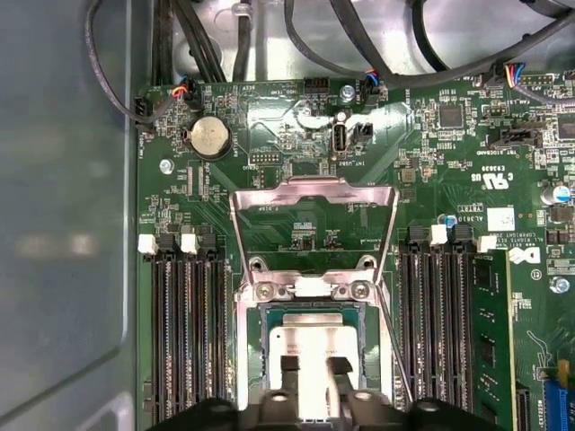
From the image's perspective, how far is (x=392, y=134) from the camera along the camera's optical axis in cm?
18.0

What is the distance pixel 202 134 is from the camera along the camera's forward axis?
0.18 meters

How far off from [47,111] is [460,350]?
0.664 ft

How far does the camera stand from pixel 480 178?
0.18 metres

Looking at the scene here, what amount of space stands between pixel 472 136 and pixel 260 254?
12.3 centimetres

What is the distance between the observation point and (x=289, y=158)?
18.2 centimetres

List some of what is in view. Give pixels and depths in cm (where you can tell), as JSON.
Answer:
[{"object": "wire", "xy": [393, 345]}, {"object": "cpu cover", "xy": [314, 188], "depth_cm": 12.5}]

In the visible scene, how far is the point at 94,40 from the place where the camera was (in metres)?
0.15

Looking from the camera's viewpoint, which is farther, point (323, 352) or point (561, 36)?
point (561, 36)

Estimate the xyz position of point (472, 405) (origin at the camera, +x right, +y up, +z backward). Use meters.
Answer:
(0.088, -0.088, -0.167)

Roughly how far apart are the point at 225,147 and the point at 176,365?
0.11 m

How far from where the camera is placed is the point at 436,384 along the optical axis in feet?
0.56

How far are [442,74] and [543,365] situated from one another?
0.490ft

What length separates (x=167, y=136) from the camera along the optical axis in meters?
0.19

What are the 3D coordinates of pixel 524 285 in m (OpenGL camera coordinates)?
(0.116, -0.032, -0.173)

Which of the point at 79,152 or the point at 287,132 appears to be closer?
the point at 79,152

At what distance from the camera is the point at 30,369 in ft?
0.38
